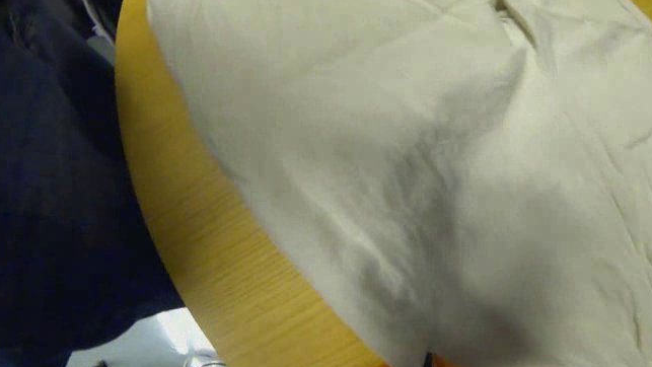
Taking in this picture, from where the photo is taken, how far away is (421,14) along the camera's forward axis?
13.4cm

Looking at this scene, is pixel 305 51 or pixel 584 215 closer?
pixel 584 215

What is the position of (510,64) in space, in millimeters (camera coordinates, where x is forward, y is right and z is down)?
(118, 76, -64)

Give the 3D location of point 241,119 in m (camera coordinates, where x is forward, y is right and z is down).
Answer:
(0.133, -0.037, -0.031)

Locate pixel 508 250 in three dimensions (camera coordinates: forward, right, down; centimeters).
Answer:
(10.3, 6.6, 2.7)

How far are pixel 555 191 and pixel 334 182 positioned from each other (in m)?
0.086

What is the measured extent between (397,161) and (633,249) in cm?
11.4

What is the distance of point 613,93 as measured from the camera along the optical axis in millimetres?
107

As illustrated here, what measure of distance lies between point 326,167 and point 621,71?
0.531ft

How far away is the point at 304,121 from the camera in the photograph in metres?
0.127

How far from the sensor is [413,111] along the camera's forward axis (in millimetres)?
119

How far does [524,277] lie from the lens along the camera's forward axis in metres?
0.099

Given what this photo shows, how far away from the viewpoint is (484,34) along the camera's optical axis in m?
0.125

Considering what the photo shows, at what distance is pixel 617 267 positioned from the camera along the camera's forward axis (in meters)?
0.090

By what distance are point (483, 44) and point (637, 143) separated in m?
0.092

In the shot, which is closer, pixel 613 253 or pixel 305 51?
pixel 613 253

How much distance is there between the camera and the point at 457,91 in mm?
118

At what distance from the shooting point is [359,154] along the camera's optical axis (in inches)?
4.70

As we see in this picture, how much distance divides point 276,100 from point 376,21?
0.063 metres
